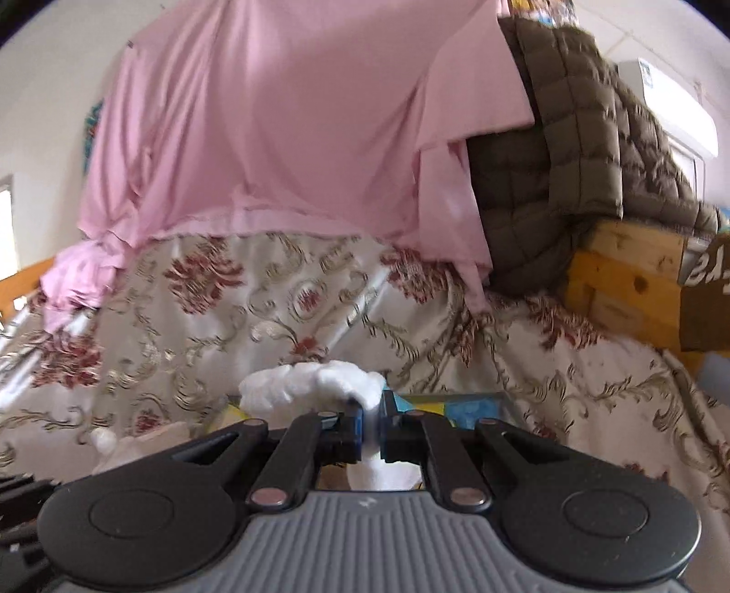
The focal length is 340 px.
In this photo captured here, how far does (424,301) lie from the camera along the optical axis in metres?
0.540

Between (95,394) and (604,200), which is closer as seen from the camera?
(95,394)

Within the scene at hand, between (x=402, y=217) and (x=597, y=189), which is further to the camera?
(x=402, y=217)

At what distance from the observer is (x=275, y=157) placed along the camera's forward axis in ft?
2.593

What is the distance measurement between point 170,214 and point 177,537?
0.932 meters

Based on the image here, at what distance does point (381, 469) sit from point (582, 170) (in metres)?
0.538

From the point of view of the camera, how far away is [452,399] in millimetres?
398

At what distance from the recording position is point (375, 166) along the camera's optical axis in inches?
32.76

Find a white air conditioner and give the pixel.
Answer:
(666, 105)

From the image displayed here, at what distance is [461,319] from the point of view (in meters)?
0.552

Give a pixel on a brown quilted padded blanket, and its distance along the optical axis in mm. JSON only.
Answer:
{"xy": [570, 137], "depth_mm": 442}

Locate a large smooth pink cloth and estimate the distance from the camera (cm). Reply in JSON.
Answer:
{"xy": [274, 137], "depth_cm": 77.6}

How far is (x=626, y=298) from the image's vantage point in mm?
417

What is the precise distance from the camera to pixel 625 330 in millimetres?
426

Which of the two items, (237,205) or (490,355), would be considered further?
(237,205)

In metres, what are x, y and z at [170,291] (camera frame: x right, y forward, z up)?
(-0.334, 0.499, 0.044)

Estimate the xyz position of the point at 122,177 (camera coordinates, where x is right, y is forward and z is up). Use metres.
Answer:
(-0.743, 0.749, 0.418)

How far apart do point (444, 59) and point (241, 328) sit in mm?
754

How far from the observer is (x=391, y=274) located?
0.552m

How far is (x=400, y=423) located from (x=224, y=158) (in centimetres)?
89.3
